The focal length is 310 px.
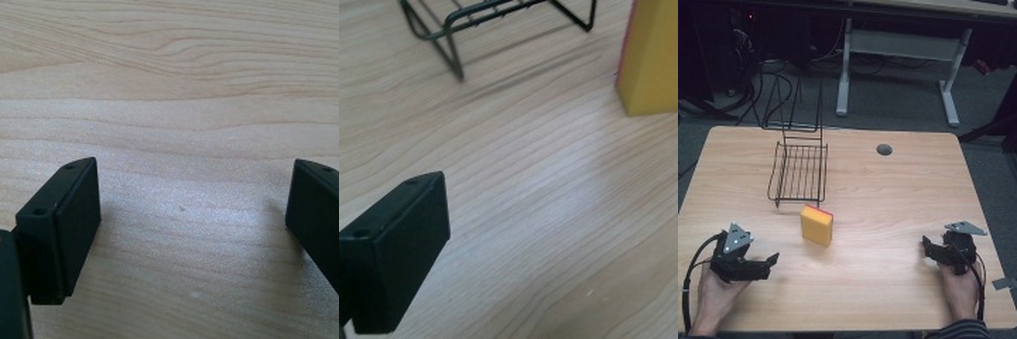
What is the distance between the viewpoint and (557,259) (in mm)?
139

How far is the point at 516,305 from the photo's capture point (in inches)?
5.14

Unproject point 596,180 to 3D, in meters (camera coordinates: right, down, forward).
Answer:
(0.047, 0.006, 0.159)

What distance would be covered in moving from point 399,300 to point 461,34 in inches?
8.48

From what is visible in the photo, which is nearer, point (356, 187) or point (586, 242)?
point (586, 242)

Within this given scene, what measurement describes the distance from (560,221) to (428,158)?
0.266 ft

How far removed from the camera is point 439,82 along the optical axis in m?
0.211

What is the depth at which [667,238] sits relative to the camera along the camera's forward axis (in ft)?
0.453

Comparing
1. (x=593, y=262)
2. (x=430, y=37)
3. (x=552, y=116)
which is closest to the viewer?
(x=593, y=262)

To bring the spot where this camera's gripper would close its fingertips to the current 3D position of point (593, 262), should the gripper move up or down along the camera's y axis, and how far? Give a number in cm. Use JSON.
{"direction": "down", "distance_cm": 3.5}

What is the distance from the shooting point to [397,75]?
219 millimetres

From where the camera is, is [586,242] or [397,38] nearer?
[586,242]

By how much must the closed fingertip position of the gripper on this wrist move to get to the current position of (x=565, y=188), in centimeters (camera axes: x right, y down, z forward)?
(0.6, 0.2, 4.7)

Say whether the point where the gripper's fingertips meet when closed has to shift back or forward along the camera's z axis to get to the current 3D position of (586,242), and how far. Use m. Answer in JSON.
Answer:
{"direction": "forward", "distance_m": 0.030}

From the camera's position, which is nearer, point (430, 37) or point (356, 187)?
point (356, 187)

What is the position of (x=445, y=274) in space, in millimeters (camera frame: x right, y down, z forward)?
(-28, 47, 141)

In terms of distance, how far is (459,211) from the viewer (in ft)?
0.517

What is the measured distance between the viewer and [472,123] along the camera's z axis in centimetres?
18.9

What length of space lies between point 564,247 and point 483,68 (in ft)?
0.449

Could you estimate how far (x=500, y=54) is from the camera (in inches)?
8.78

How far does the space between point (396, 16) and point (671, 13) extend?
21.7cm

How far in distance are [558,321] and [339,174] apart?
5.38 inches

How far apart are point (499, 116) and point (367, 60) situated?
0.367 ft

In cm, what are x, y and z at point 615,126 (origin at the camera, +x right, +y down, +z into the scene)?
(6.4, -2.6, 17.8)

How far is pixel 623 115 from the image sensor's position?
18.2 centimetres

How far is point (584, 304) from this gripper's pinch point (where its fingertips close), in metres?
0.053

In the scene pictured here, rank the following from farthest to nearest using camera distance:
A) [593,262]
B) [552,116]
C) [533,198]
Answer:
[552,116] > [533,198] > [593,262]
